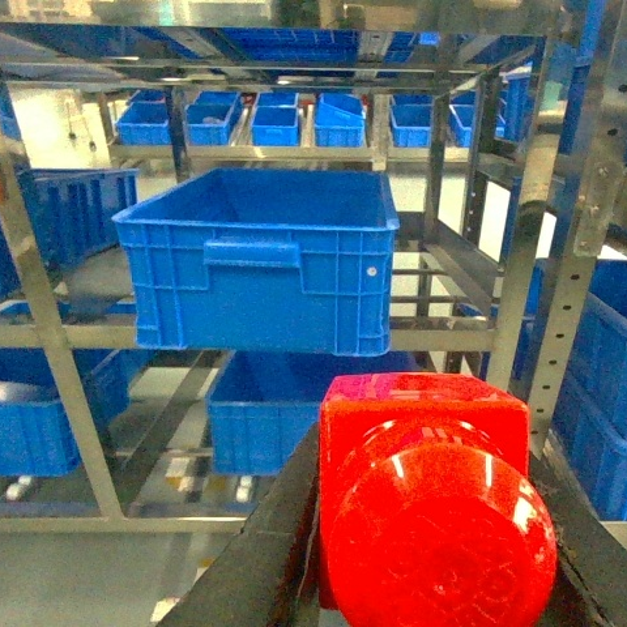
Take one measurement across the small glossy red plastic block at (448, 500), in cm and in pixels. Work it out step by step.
Real span ~ 2.8 cm
Edges: (321, 500), (540, 500)
Span in pixels = 540 - 321 = 219 px
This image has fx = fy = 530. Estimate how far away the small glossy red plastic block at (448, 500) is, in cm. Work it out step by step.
Depth = focal length * real span / span in pixels = 530 * 2.8 / 219 = 6.8 cm
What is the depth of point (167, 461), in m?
1.227
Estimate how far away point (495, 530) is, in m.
0.061
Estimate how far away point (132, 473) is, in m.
1.020
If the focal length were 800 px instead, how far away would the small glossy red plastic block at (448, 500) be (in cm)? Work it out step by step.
Depth = focal length * real span / span in pixels = 800 * 2.8 / 219 = 10.2 cm
